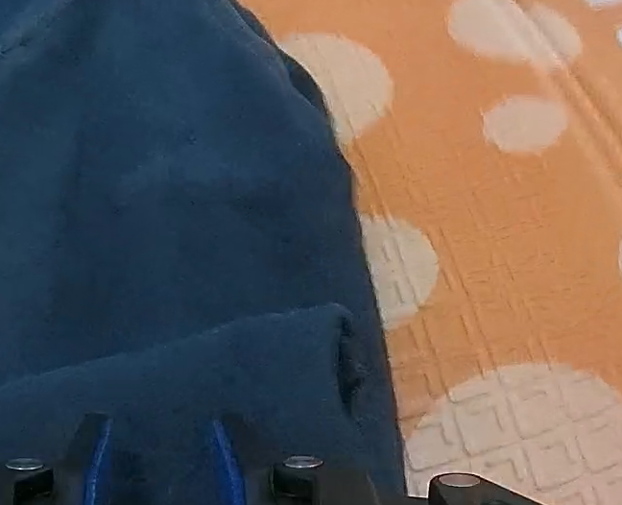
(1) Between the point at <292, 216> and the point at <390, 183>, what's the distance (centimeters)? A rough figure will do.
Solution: They're about 5 cm apart.
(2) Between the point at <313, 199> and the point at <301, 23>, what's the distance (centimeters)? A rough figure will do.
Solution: They're about 14 cm apart.
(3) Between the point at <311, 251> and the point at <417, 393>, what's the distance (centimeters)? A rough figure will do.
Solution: They're about 5 cm apart.
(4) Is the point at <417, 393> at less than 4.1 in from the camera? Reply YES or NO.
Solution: NO.
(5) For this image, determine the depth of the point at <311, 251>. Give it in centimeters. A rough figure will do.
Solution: That's 23 cm.
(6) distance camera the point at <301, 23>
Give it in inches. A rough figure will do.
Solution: Looks like 13 in.
